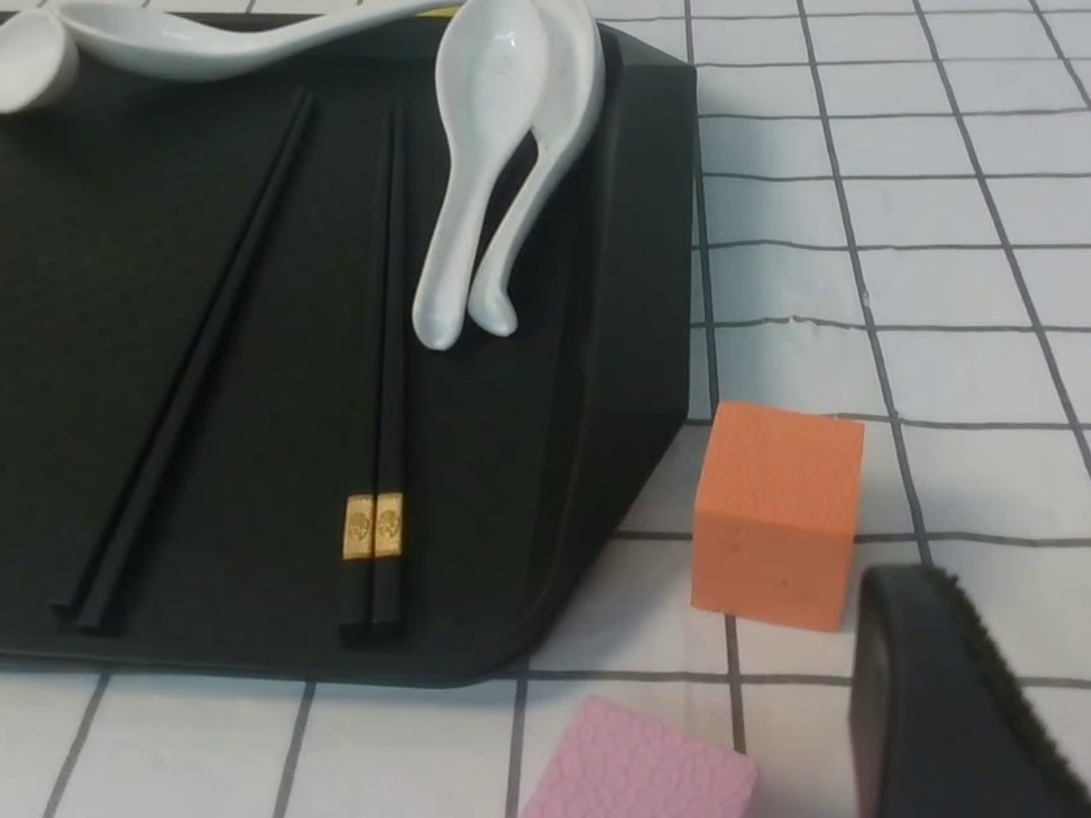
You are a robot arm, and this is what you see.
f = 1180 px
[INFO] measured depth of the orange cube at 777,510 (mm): 254
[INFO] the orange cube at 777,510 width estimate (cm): 3.4
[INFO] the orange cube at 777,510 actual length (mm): 49
